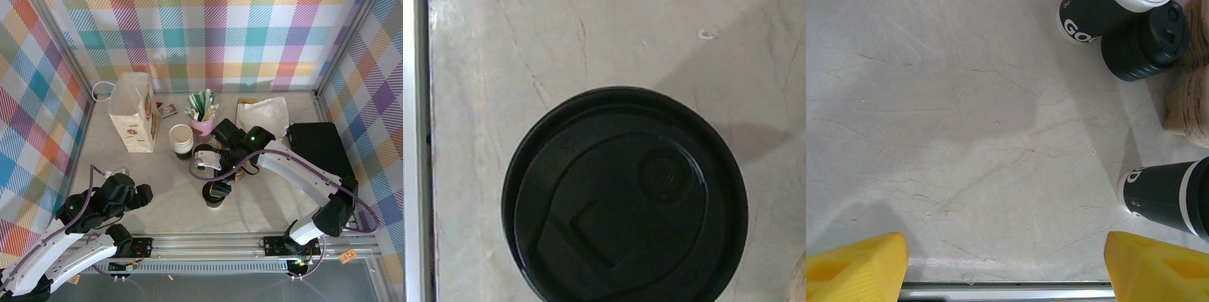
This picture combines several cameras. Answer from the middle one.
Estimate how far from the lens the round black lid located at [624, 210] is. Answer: 0.170 m
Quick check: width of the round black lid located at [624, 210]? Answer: 0.087 m
